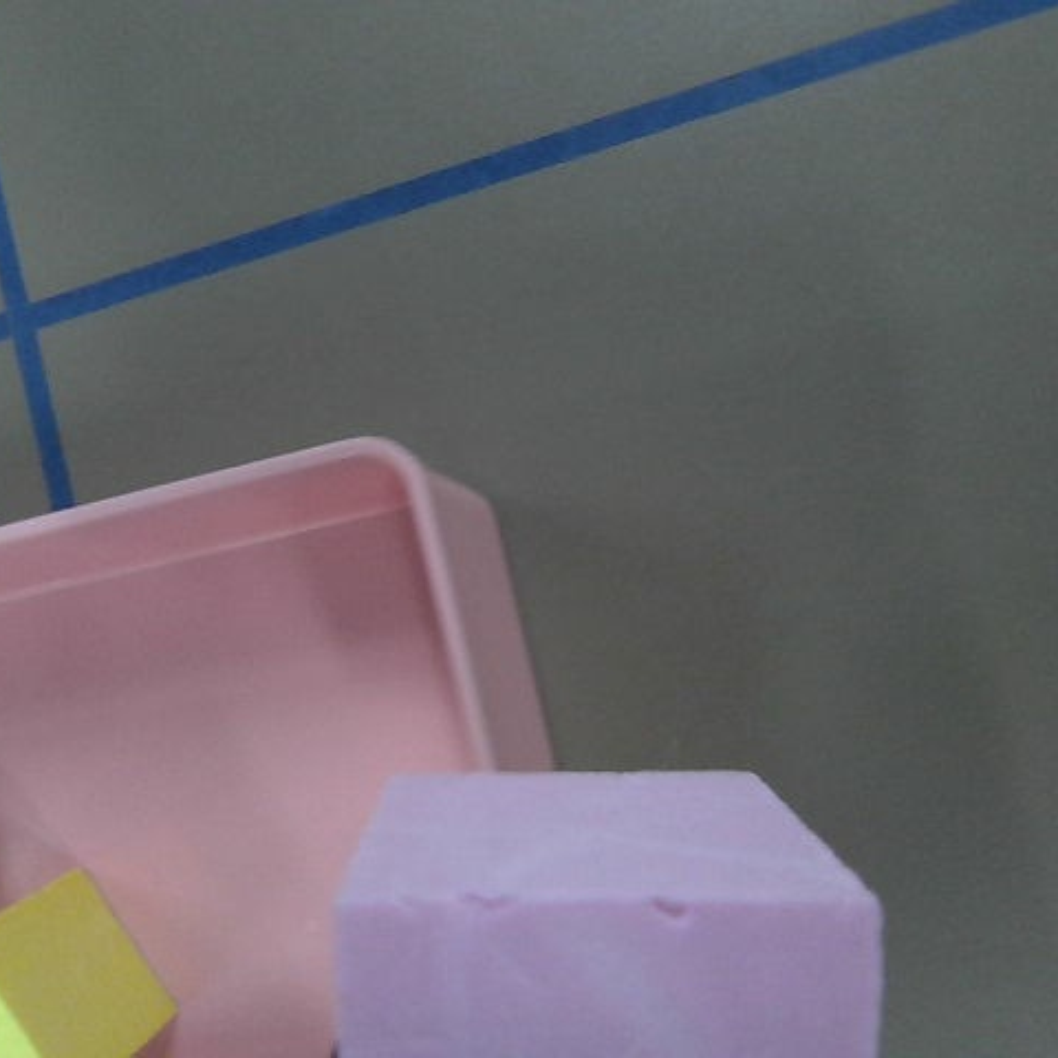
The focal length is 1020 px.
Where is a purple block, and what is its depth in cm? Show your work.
Location: (556, 913)
Edge pixels: (338, 914), (880, 914)
Span in the image = 880 - 338 = 542 px
Physical span: about 5.2 cm
Distance = focal length * physical span / span in the image = 1020 * 5.2 / 542 = 9.8 cm
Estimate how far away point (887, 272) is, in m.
0.308
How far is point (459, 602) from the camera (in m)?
0.245
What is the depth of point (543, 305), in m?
0.331
